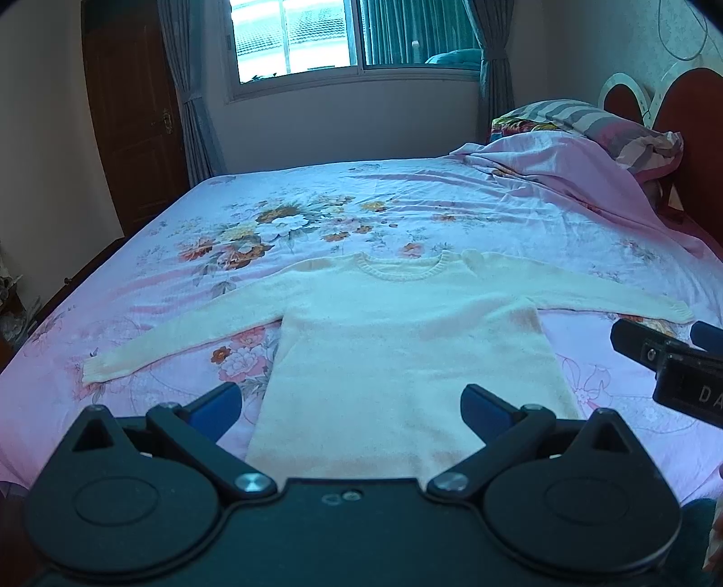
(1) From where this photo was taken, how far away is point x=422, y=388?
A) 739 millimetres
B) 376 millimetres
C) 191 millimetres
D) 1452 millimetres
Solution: B
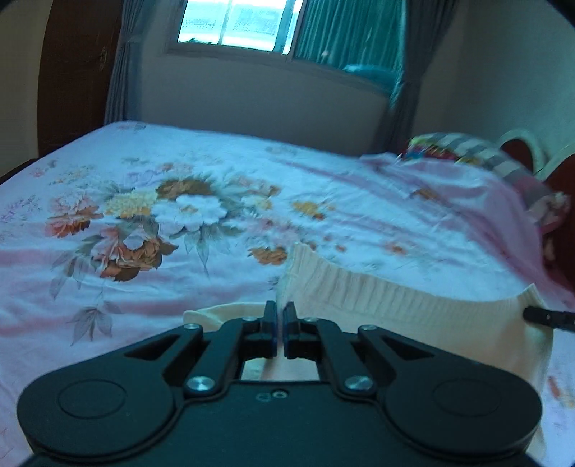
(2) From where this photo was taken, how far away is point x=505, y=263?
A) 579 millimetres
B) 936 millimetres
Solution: A
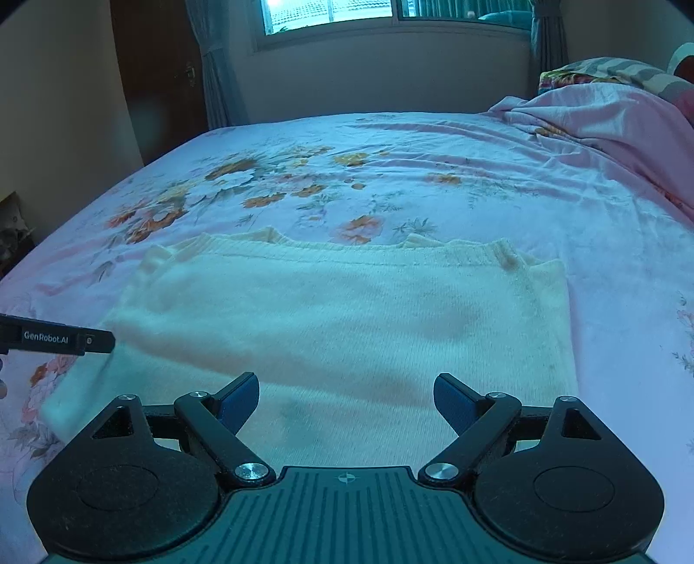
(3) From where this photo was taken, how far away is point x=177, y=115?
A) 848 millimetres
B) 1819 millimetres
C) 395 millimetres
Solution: B
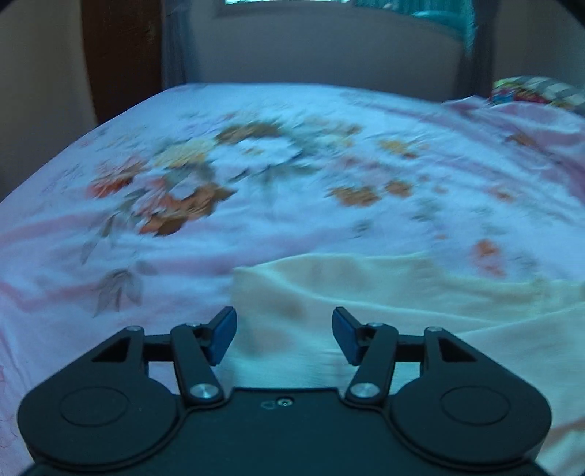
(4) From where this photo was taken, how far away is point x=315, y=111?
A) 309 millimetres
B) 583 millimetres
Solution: B
